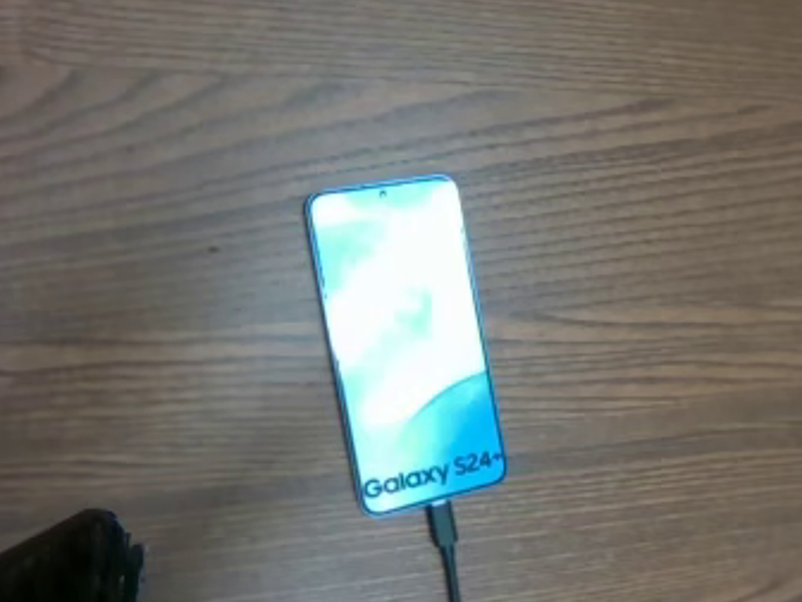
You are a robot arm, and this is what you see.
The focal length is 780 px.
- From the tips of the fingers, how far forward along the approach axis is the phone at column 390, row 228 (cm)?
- 28.2 cm.
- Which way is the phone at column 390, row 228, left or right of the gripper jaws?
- Left.
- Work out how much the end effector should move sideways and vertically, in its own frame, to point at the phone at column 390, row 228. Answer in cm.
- 5.9 cm to the left, then 7.2 cm down.
